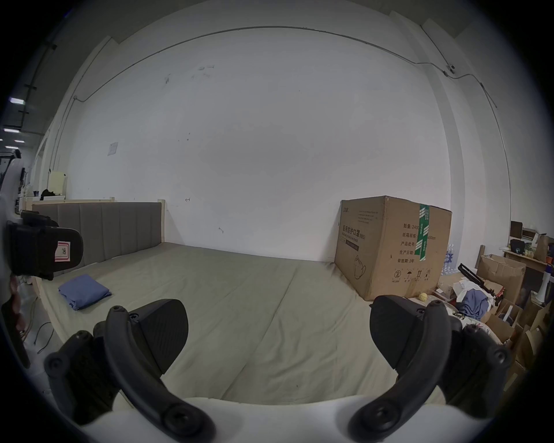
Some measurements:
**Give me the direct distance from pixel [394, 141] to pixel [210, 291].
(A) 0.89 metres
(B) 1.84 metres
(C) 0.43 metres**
(B)

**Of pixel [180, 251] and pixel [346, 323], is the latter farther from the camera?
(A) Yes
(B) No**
(B)

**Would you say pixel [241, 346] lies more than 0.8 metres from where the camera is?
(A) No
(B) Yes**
(A)

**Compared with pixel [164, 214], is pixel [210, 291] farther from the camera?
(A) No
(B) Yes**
(A)

